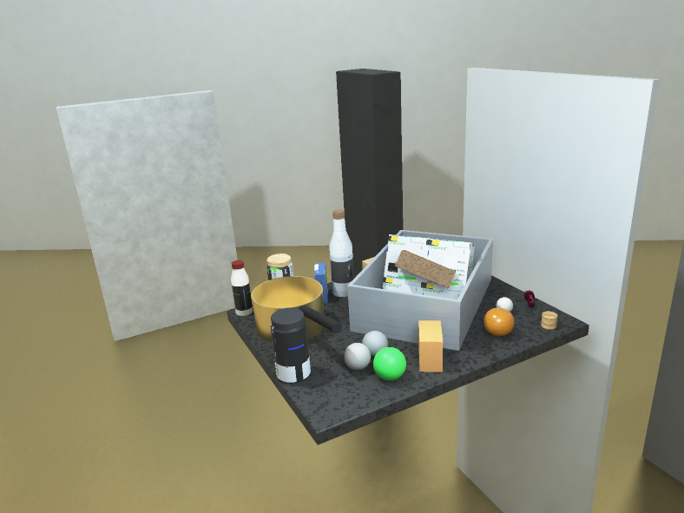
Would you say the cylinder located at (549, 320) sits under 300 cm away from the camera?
Yes
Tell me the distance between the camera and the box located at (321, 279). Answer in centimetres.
143 cm
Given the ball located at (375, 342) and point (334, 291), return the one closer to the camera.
The ball located at (375, 342)
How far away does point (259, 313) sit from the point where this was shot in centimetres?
128 cm
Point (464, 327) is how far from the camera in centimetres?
125 cm
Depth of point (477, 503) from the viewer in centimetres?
197 cm
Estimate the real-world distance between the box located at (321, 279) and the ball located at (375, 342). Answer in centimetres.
30 cm
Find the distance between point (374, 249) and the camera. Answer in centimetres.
298 cm
